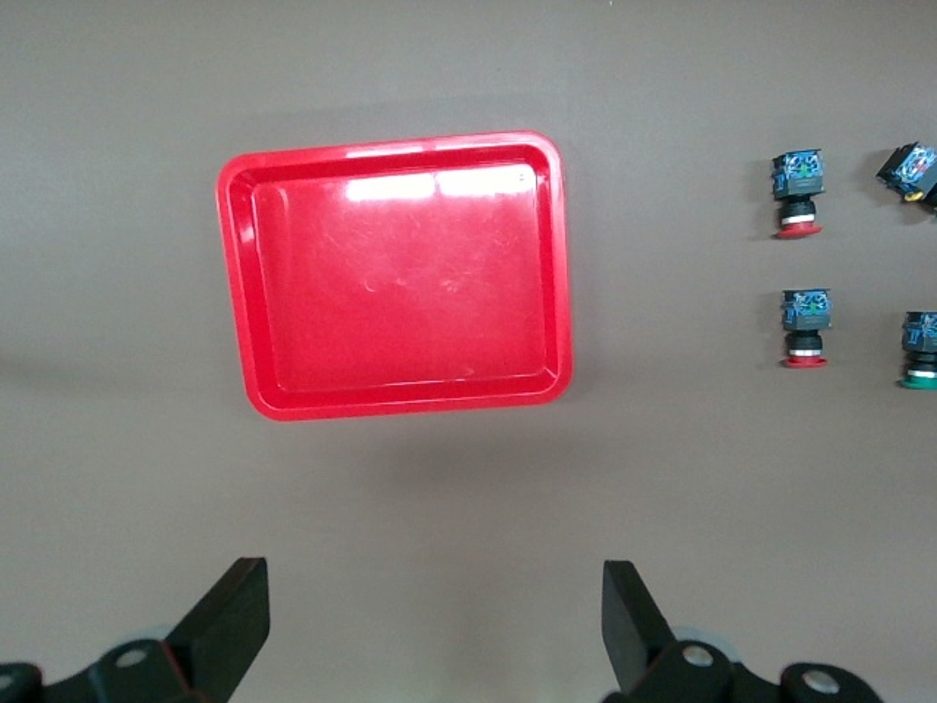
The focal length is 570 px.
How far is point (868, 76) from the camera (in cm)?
53.6
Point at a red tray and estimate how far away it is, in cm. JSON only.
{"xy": [397, 147], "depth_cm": 52.8}
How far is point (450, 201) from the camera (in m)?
0.562
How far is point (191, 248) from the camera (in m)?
0.576
